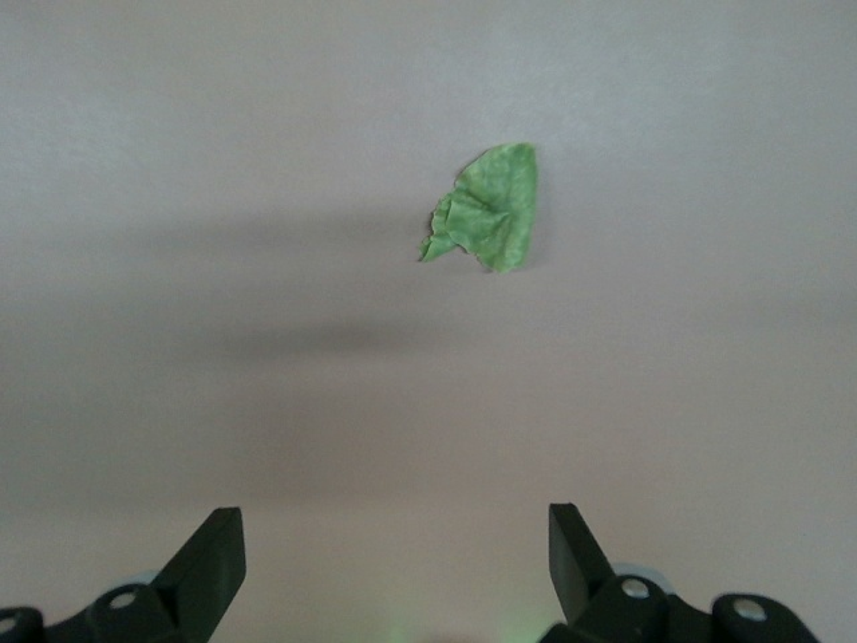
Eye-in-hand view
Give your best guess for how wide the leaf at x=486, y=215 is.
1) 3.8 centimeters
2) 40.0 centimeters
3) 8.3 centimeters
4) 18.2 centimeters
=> 3
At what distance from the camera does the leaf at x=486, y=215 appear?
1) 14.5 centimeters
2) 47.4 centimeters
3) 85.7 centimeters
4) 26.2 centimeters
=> 2
